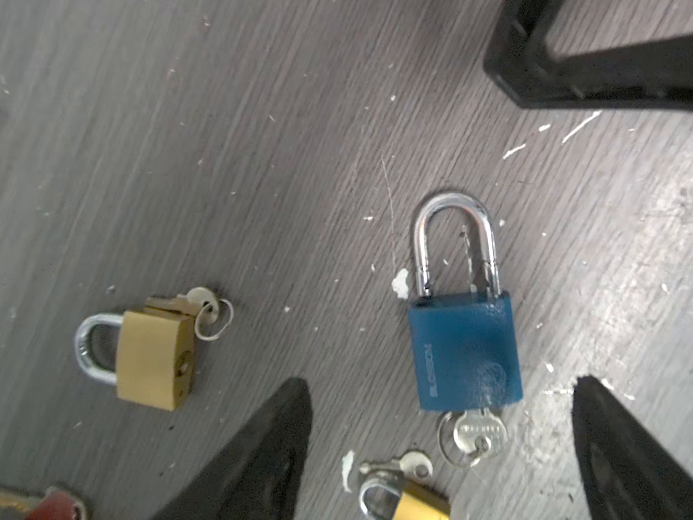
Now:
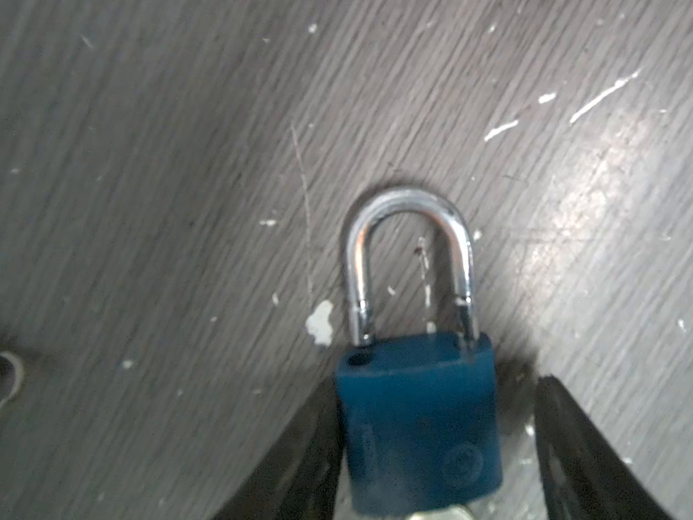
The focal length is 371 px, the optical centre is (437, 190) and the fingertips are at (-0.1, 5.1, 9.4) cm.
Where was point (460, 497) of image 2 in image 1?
[491, 402]
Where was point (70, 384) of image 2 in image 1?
[255, 321]
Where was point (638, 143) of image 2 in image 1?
[615, 154]
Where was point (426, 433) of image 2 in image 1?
[466, 352]
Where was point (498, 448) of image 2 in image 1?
[519, 369]
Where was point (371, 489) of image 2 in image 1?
[431, 390]
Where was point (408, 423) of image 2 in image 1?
[454, 344]
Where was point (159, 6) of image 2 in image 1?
[309, 94]
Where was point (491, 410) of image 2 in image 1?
[511, 339]
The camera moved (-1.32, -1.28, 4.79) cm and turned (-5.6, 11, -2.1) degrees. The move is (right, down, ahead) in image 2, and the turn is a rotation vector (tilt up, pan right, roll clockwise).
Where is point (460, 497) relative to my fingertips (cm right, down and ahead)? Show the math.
In image 1: (491, 402)
Lens distortion: small
Corrected for the turn = (491, 402) rotated by (5.6, -11, 2.1) degrees = (412, 355)
Disparity in y = 355 - 497 = -142 px
Pixels from centre = 355 - 190 = 165 px
Depth = (focal length * move down - pixels from centre * move ahead) / disparity = (371 * (-1.28) - 165 * 4.79) / (-142) = (-474.88 - 790.35) / (-142) = -1265.23 / (-142) = 8.9 cm
Right of the camera ≈ 0.6 cm
Down from the camera ≈ 6.9 cm
From the fingertips = (right, down, depth) - fingertips = (0.6, 6.9, 8.9) - (-0.1, 5.1, 9.4) = (0.7, 1.8, -0.5) cm
Between the fingers? maybe
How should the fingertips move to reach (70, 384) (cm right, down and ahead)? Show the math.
In image 1: (255, 321)
Lens distortion: small
Corrected for the turn = (255, 321) rotated by (5.6, -11, 2.1) degrees = (159, 286)
Disparity in y = 286 - 384 = -98 px
Pixels from centre = 286 - 190 = 96 px
Depth = (focal length * move down - pixels from centre * move ahead) / disparity = (371 * (-1.28) - 96 * 4.79) / (-98) = (-474.88 - 459.84) / (-98) = -934.72 / (-98) = 9.5 cm
Right of the camera ≈ -9.5 cm
Down from the camera ≈ 4.7 cm
From the fingertips = (right, down, depth) - fingertips = (-9.5, 4.7, 9.5) - (-0.1, 5.1, 9.4) = (-9.4, -0.4, 0.1) cm
Between the fingers? no
